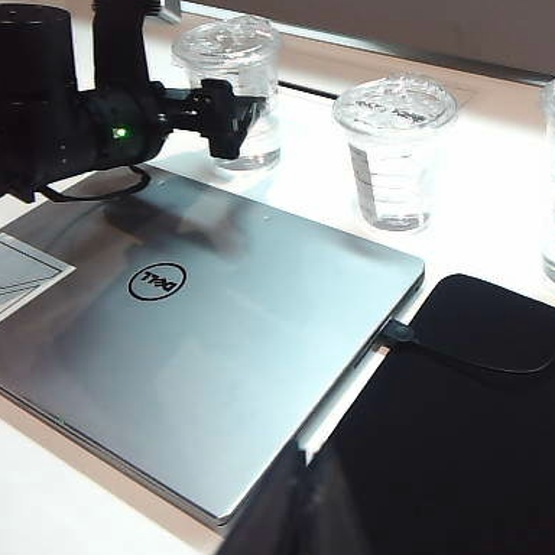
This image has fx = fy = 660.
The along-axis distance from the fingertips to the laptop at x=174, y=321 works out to 274 millimetres.
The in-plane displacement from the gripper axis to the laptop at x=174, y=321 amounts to 131 millimetres to the left and 210 millimetres down.
